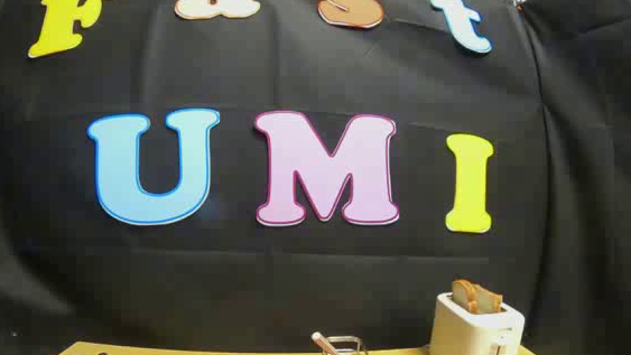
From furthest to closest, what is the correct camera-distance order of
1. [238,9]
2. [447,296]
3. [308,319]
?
[238,9] > [308,319] > [447,296]

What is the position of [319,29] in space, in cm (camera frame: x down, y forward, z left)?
(-47.7, 94.9, -3.2)

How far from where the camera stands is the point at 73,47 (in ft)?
2.626

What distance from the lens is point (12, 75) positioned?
0.749 m

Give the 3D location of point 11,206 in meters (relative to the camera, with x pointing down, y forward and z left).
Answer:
(0.035, 0.697, 0.755)

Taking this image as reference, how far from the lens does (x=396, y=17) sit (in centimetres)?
101.9

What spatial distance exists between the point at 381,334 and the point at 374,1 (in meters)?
1.088

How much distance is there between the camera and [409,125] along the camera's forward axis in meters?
0.945

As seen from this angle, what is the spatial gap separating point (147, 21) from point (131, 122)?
357mm

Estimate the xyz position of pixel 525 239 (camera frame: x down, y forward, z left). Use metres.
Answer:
(0.170, 1.001, -0.661)

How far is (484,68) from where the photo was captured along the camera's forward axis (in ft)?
3.485

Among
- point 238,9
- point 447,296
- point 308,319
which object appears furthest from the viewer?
point 238,9

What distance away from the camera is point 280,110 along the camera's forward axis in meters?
0.871

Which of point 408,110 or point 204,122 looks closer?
point 204,122

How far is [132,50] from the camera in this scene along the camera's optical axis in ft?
2.722

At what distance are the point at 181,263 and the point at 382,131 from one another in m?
0.607

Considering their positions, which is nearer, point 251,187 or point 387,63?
point 251,187

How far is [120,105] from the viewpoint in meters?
0.797

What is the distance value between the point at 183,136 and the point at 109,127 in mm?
188

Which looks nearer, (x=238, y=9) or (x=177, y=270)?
(x=177, y=270)

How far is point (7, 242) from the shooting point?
0.681 meters

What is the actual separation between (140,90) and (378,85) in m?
0.596

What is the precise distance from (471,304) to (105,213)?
807 millimetres
